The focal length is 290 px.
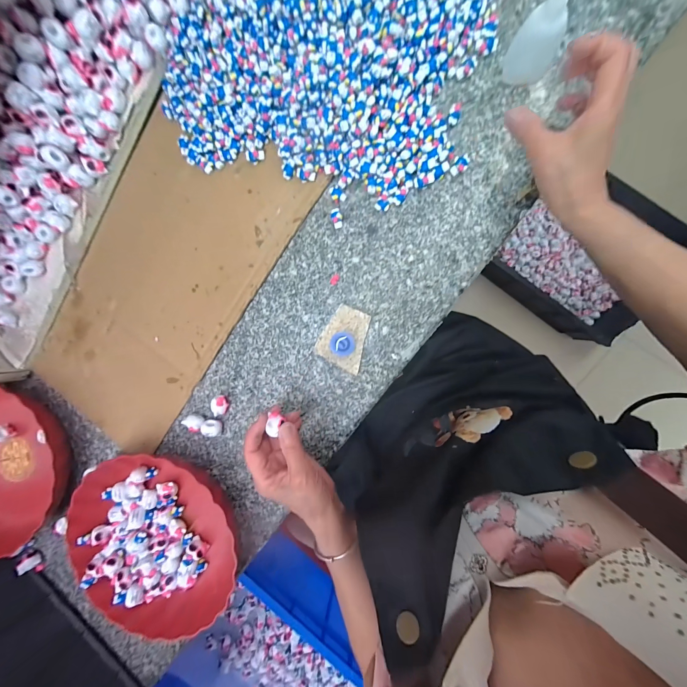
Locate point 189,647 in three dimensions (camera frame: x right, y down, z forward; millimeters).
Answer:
(-367, 724, 693)

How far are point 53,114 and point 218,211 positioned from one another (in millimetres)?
204

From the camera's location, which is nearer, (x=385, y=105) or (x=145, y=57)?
(x=385, y=105)

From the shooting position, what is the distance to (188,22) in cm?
33.1

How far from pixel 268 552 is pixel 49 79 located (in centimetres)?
77.1

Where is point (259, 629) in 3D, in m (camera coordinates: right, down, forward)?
(-0.199, 0.673, 0.685)

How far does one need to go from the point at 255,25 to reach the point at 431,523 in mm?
527

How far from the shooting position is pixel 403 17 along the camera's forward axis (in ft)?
0.999

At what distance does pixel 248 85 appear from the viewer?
340 millimetres

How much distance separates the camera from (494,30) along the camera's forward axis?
315mm

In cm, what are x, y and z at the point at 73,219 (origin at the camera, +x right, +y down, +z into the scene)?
(-36.5, -16.8, 39.4)

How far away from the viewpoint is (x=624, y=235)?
0.868ft

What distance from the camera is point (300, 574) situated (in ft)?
1.877

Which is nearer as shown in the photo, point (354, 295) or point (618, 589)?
point (618, 589)

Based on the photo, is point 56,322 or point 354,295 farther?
point 56,322

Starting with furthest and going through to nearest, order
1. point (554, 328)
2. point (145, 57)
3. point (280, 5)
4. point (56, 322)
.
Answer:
point (554, 328)
point (56, 322)
point (145, 57)
point (280, 5)

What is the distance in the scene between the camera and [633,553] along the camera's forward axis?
144 millimetres

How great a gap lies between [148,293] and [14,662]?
0.563m

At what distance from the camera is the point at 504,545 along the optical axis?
8.23 inches

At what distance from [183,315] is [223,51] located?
0.311 meters

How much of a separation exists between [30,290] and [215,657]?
89.8 cm

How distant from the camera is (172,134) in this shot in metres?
0.374

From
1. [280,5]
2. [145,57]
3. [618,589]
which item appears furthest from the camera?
[145,57]
